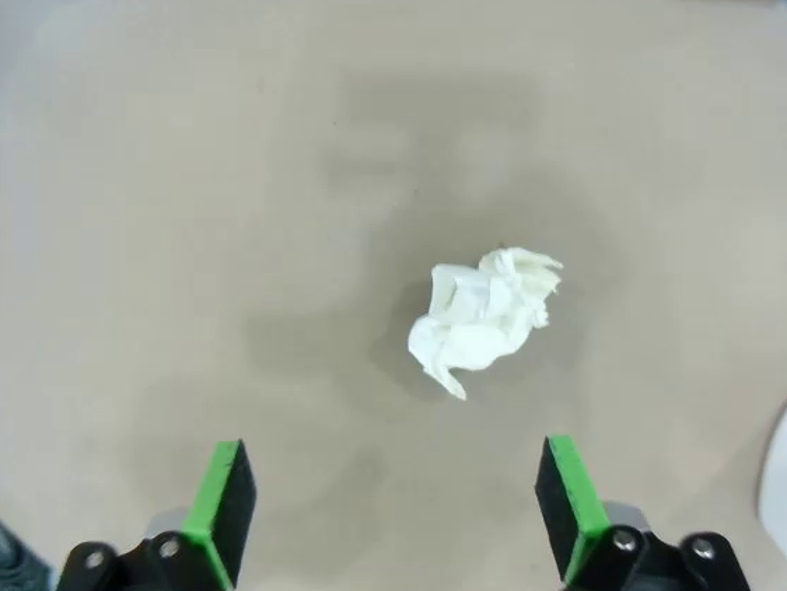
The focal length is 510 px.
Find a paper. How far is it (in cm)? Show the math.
Pixel: (485, 310)
Opposite edges: (419, 361), (537, 253)
Span in the image = √((537 − 419)² + (361 − 253)²) = 160 px
True span ≈ 6.6 cm
Distance = focal length × true span ÷ span in the image = 510 × 6.6 ÷ 160 = 21.0 cm
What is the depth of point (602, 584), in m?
0.084
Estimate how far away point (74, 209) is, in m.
0.203
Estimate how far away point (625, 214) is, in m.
0.213
